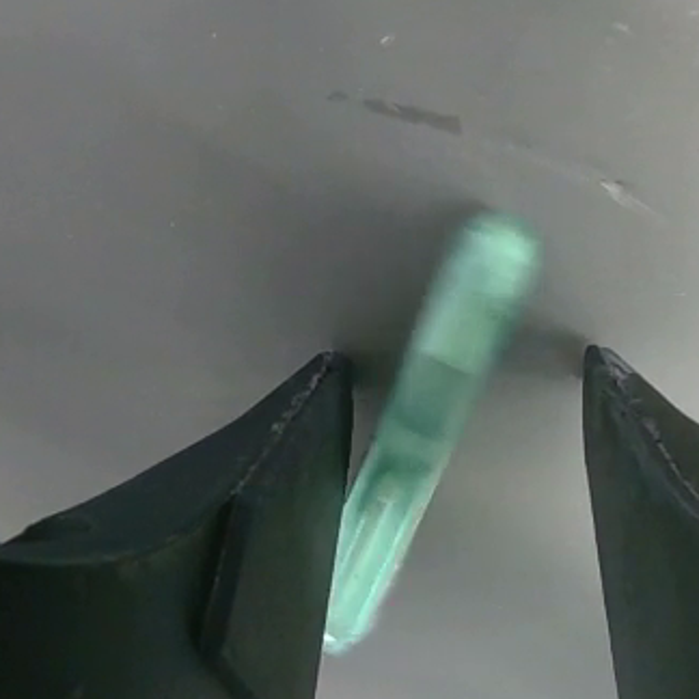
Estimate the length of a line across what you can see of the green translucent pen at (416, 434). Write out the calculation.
Real size: about 1.5 cm
Edges: (381, 418), (451, 450)
Apparent size = sqrt((451 - 381)^2 + (450 - 418)^2) = 77 px
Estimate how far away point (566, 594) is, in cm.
18.2
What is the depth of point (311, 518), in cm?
11.5
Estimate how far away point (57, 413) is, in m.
0.154
